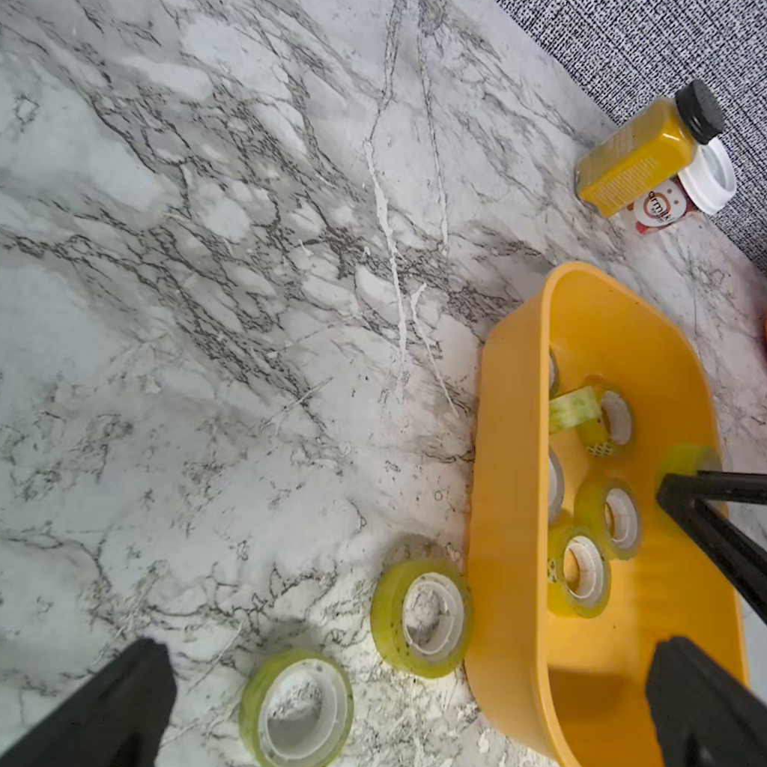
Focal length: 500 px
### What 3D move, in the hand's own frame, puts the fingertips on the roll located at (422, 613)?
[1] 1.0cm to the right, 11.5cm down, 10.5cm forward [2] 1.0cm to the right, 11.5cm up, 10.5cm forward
[1]

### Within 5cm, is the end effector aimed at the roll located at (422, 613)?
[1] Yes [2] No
[2]

